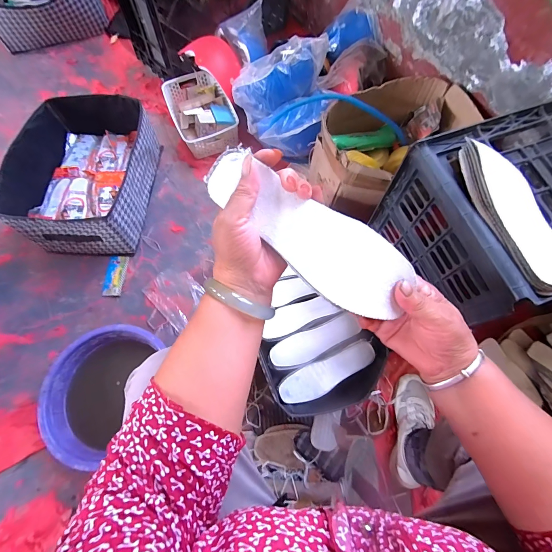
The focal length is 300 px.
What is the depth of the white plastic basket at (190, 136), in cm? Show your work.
Edge pixels: (182, 75), (221, 153)
Actual span ≈ 29.8 cm
Span in pixels = sqrt((221 - 182)^2 + (153 - 75)^2) = 87 px
Distance = focal length * actual span / span in pixels = 300 * 29.8 / 87 = 102.8 cm
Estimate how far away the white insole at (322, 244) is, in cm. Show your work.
Edge pixels: (205, 181), (399, 312)
Actual span ≈ 21.5 cm
Span in pixels = sqrt((399 - 205)^2 + (312 - 181)^2) = 234 px
Distance = focal length * actual span / span in pixels = 300 * 21.5 / 234 = 27.6 cm
